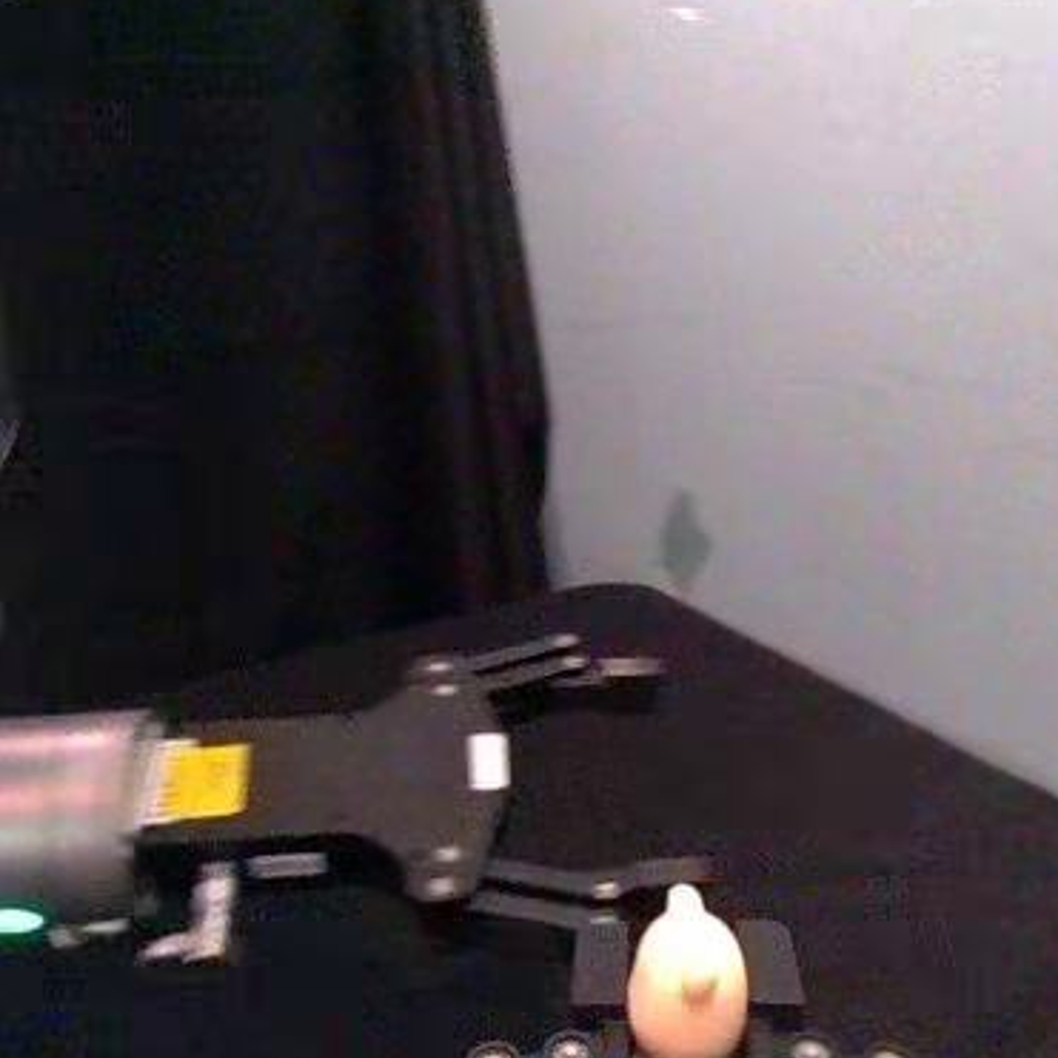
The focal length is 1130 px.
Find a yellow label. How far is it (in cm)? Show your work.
Location: (201, 779)
Edge pixels: (162, 785), (247, 781)
Span in pixels = sqrt((247 - 162)^2 + (785 - 781)^2) = 85 px
Physical span ≈ 2.3 cm
Depth = focal length * physical span / span in pixels = 1130 * 2.3 / 85 = 30.6 cm
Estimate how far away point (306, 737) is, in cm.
31.8
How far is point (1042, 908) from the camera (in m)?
0.441
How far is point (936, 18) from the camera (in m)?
0.476
